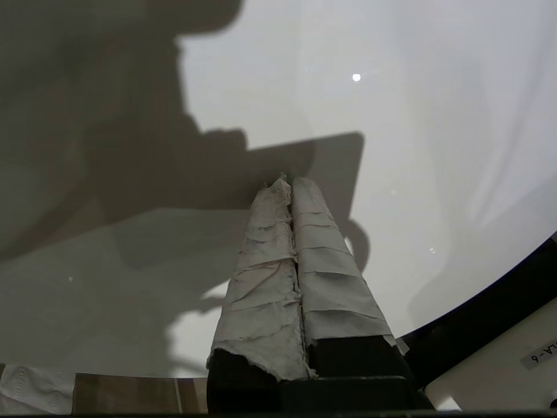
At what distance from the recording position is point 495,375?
12.46 inches

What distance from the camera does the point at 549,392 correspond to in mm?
291

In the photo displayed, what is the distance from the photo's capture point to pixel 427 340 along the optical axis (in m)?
0.37

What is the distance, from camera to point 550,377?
11.66 inches

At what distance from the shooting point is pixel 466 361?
335mm

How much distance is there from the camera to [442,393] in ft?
1.09

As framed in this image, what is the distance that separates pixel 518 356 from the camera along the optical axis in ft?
1.03
